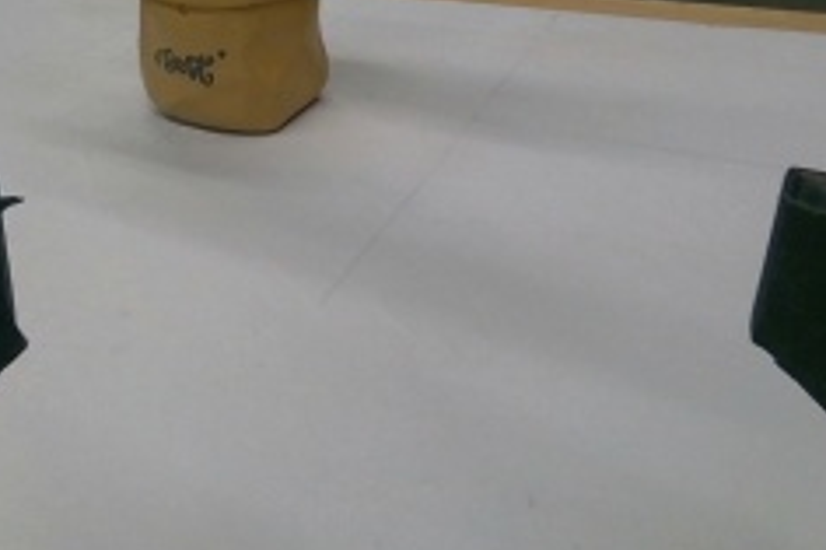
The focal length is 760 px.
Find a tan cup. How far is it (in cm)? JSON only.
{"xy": [232, 57], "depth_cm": 31.2}
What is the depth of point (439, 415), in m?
0.191
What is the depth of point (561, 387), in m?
0.196
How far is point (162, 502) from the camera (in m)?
0.175
